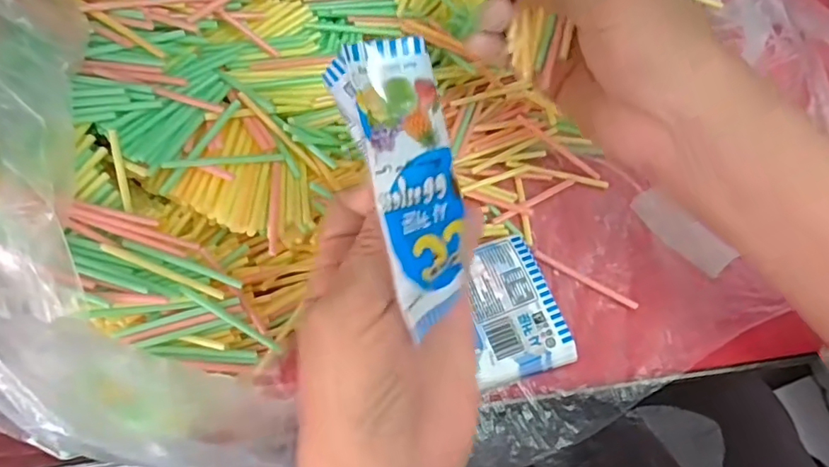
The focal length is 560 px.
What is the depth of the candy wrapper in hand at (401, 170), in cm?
19.9
